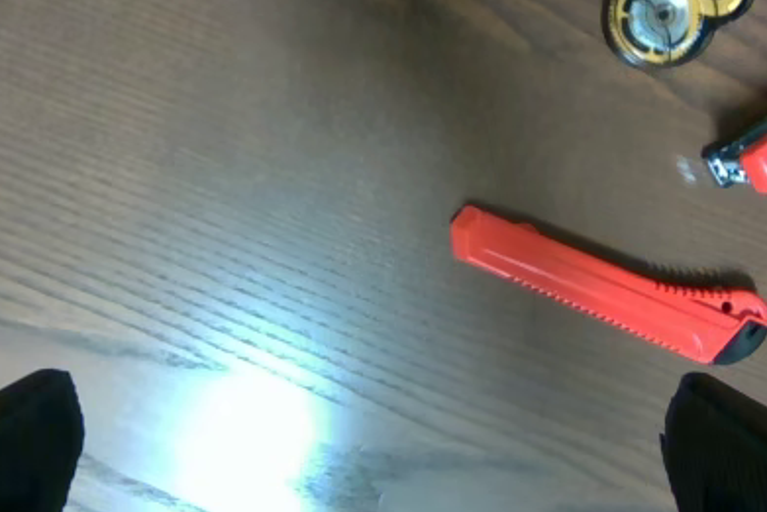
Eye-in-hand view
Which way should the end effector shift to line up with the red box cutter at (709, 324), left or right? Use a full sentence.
Relative to the end effector, the red box cutter at (709, 324) falls on the right.
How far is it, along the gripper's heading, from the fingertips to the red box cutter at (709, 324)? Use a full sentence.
The approach depth from the fingertips to the red box cutter at (709, 324) is about 15.4 cm.
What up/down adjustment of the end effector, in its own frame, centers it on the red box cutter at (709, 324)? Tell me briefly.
It's 10.9 cm down.
